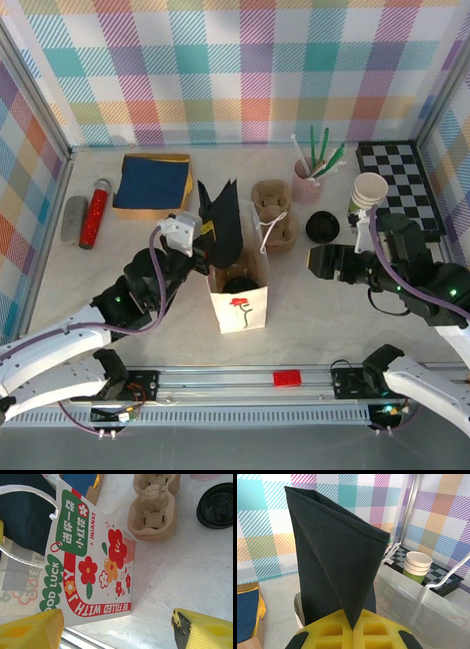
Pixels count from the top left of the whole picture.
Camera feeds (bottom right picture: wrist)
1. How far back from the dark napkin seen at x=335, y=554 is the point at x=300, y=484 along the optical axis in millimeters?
433
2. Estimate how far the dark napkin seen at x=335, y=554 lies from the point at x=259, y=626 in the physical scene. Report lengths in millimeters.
384
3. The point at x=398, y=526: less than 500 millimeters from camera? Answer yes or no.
no
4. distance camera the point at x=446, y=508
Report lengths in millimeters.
653
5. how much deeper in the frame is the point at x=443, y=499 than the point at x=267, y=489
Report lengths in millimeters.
199
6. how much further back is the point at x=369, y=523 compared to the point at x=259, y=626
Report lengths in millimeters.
389
